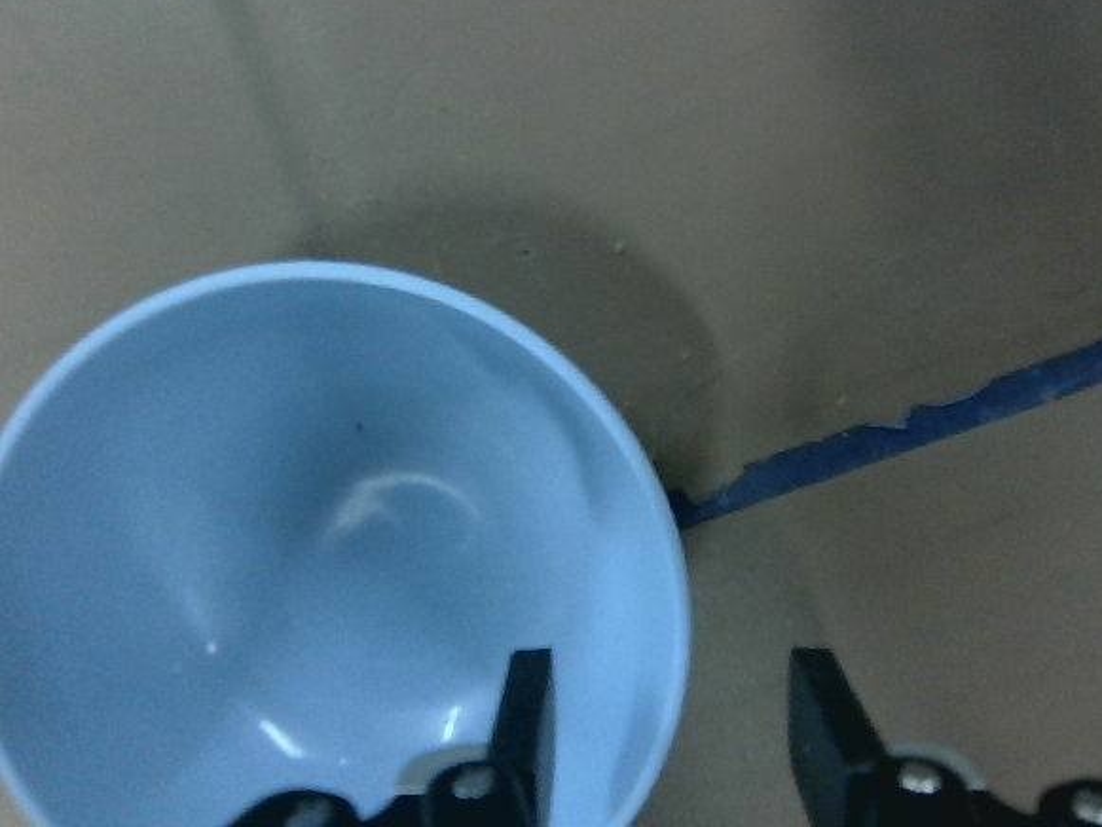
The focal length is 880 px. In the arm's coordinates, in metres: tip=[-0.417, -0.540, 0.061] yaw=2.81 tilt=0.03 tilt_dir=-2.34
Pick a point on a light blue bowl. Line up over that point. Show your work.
Light blue bowl: pixel (306, 490)
Spot straight below the gripper: (678, 681)
Error right in the picture ≈ -0.082 m
Error up in the picture ≈ 0.028 m
Picture right, in the arm's axes = (cos(yaw), sin(yaw)) = (cos(2.81), sin(2.81)) = (-0.946, 0.326)
Picture up, in the arm's axes = (-sin(yaw), cos(yaw)) = (-0.326, -0.946)
Move = error right × picture right + error up × picture up = -0.082 × (-0.946, 0.326) + 0.028 × (-0.326, -0.946) = (0.068, -0.053) m
Goal = tip + move = (-0.417, -0.540) + (0.068, -0.053) = (-0.349, -0.593) m
Distance to move = √(0.068² + (-0.053)²) = 0.086 m
Lined up to begin with (within 0.02 m)? 0.086 ≥ 0.02, so no
